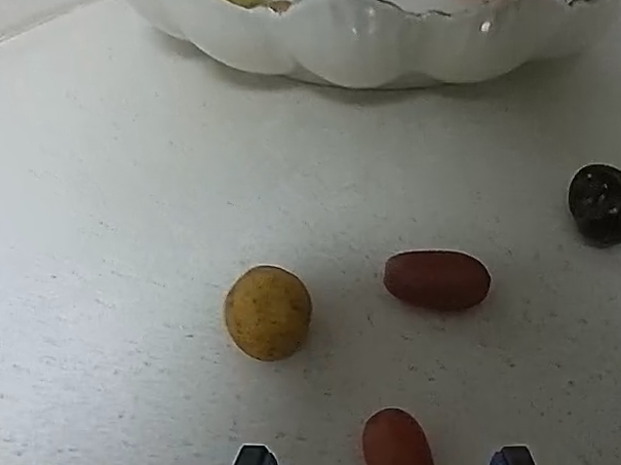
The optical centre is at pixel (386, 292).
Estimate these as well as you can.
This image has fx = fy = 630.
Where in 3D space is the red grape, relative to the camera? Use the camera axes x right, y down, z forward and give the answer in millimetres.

(4, 40, 155)

